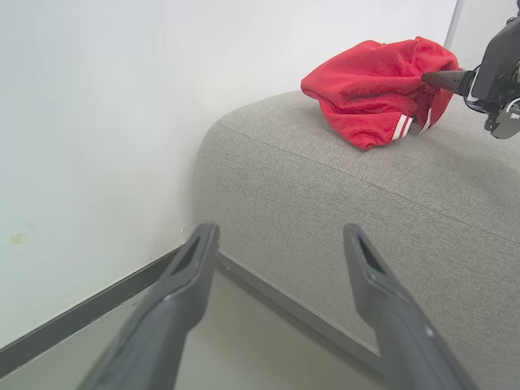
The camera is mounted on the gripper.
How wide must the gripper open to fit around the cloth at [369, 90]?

roughly 182 mm

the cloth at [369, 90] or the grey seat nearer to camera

the grey seat

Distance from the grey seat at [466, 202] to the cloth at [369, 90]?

roughly 185 mm

